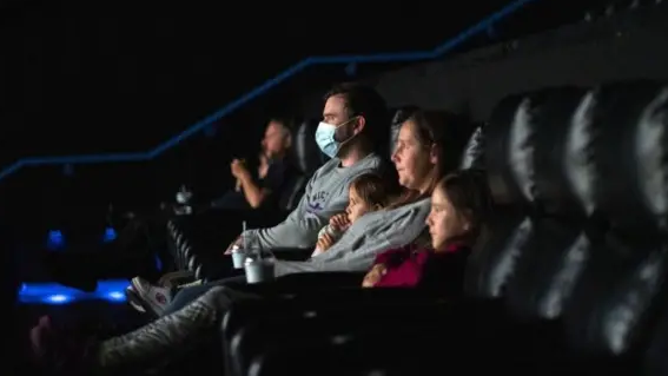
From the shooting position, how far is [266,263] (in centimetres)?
316

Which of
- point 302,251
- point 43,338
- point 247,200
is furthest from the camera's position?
point 247,200

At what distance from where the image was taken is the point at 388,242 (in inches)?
124

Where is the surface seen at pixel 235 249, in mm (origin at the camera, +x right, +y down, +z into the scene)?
(-329, 203, 3735)

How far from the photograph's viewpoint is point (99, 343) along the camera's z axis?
9.39ft

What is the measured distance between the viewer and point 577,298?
88.5 inches

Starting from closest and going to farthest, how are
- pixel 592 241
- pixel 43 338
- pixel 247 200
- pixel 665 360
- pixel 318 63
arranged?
pixel 665 360 → pixel 592 241 → pixel 43 338 → pixel 247 200 → pixel 318 63

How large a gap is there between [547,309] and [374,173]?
134cm

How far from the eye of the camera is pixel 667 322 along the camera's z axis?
195 cm

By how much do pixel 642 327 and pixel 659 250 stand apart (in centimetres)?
14

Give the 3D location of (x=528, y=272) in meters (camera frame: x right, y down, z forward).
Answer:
(0.43, 0.19, 2.50)

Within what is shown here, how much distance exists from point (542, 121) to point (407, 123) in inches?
30.4

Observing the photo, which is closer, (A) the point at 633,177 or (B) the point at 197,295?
(A) the point at 633,177

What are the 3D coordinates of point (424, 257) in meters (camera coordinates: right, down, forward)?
(0.22, 0.17, 2.78)

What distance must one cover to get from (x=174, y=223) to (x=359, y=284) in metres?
1.87

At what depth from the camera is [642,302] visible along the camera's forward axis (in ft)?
6.61

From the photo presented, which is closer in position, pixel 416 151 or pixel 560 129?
pixel 560 129

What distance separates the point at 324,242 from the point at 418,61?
409cm

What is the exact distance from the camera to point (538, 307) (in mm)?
2397

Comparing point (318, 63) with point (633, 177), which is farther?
point (318, 63)

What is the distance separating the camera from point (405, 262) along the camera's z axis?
9.39ft

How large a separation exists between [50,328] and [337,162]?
1.44 metres

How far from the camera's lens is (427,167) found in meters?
3.10
